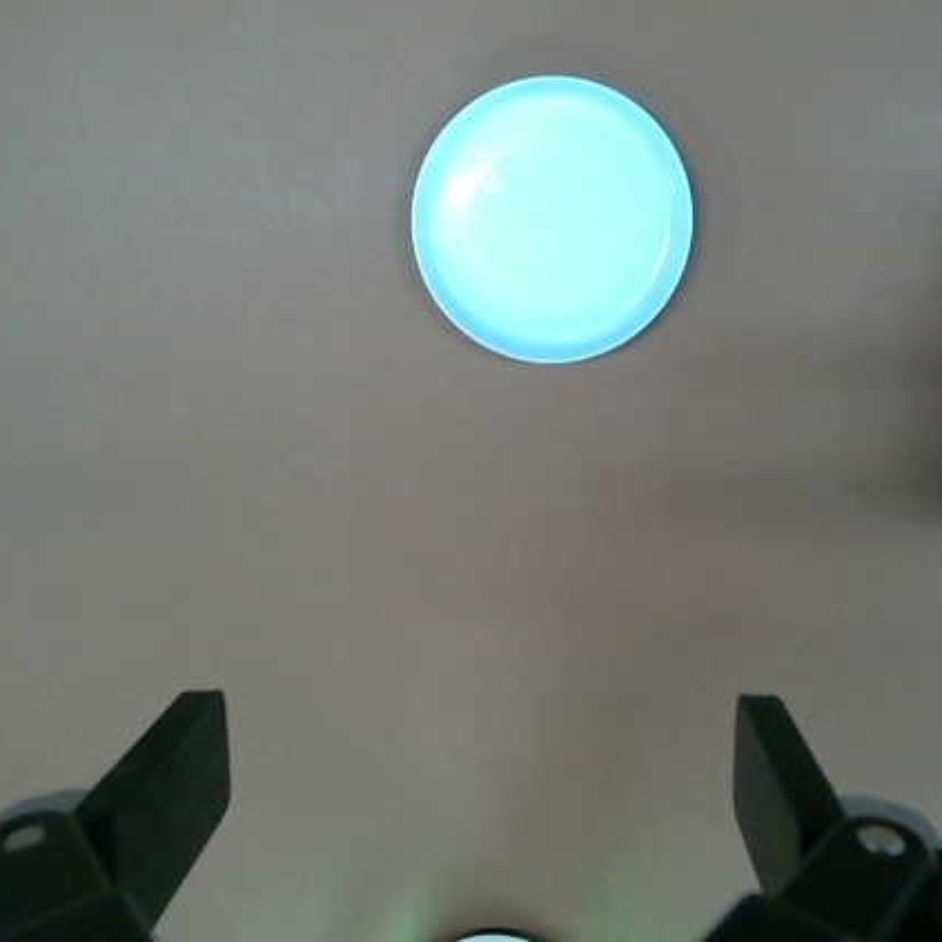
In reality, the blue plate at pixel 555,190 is 18.4 cm wide.
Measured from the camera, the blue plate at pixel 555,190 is 57.2 cm away.
